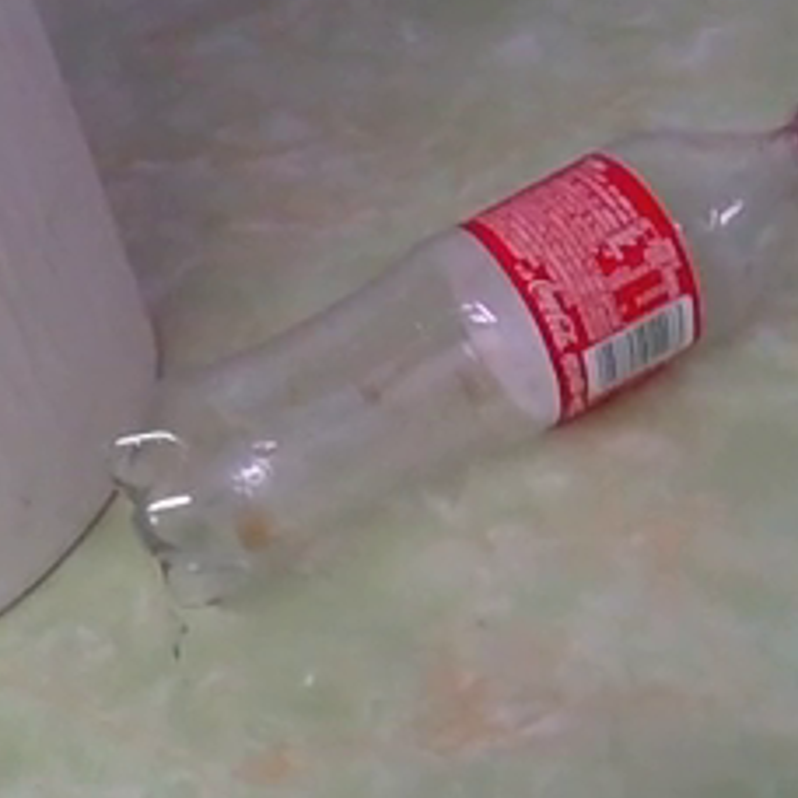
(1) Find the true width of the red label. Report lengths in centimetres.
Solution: I'd estimate 4 centimetres.
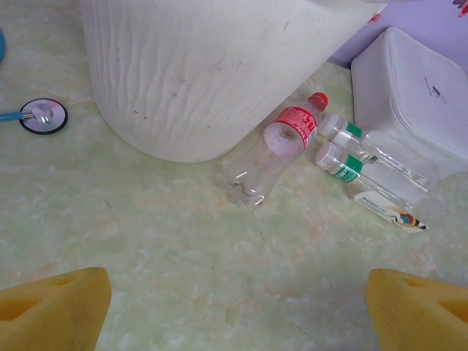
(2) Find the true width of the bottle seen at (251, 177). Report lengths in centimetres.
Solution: I'd estimate 6 centimetres.
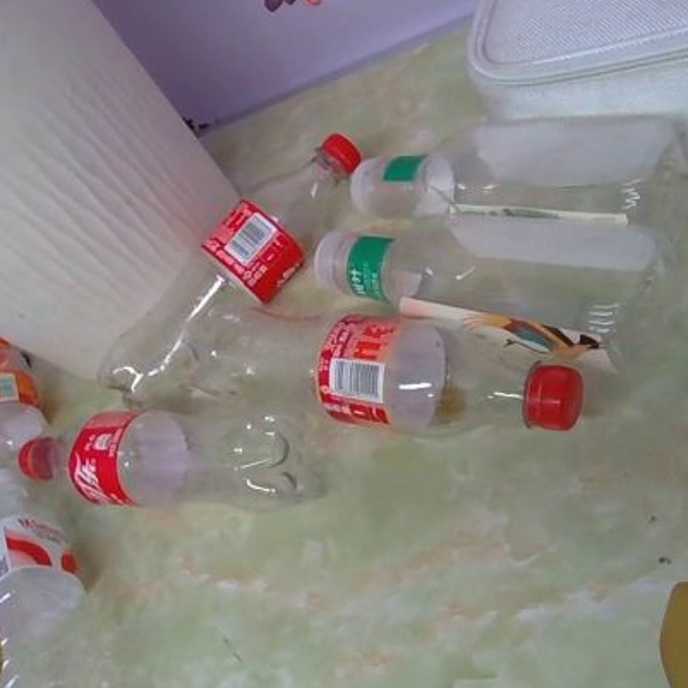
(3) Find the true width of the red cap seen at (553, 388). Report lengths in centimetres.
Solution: I'd estimate 3 centimetres.
